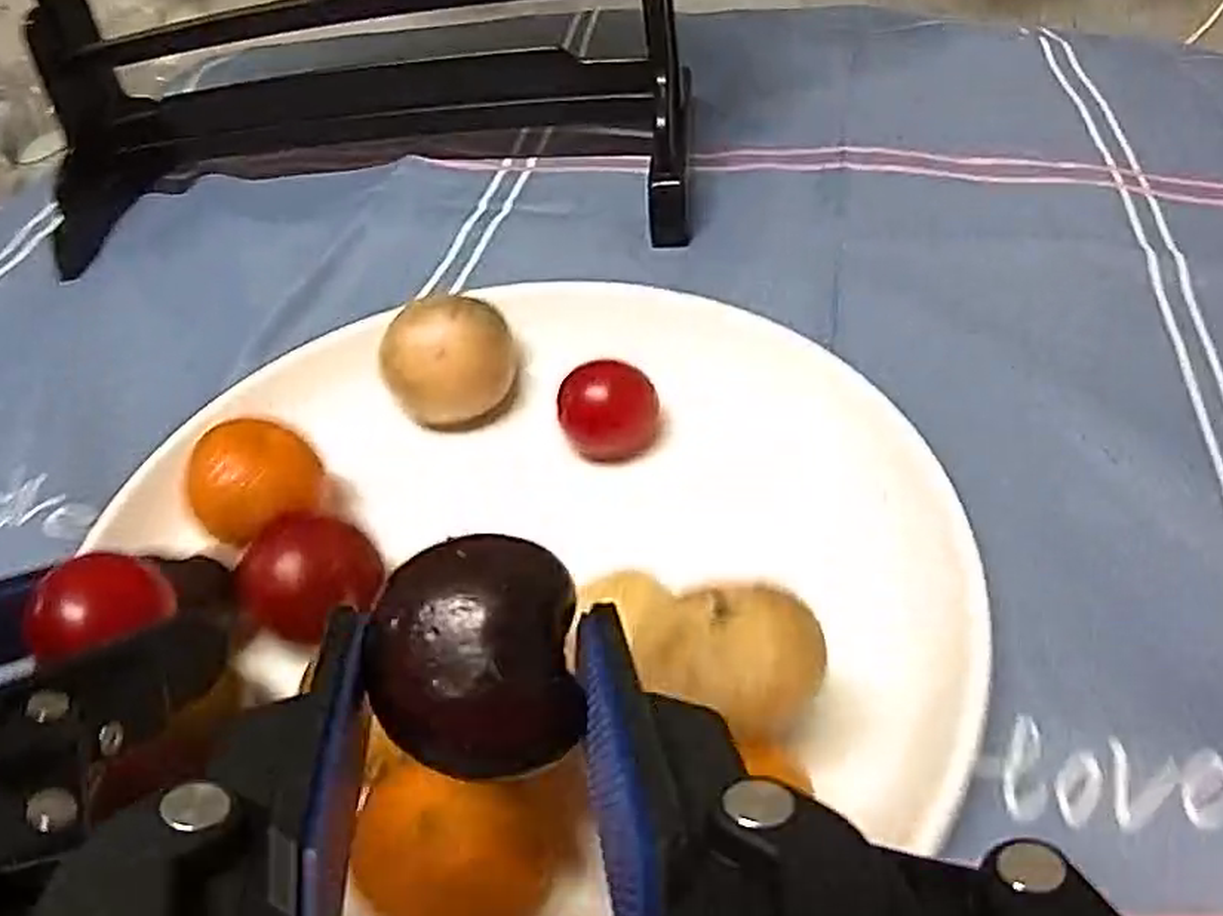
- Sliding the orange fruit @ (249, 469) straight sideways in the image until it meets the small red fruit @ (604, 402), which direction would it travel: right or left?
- right
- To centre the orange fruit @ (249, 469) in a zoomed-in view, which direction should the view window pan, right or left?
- left
